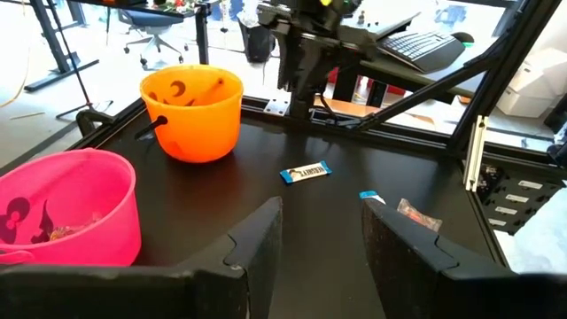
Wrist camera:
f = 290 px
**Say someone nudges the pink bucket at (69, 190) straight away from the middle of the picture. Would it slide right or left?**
left

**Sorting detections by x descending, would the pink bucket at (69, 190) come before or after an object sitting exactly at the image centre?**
after

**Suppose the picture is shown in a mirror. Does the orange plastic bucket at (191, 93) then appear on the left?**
no

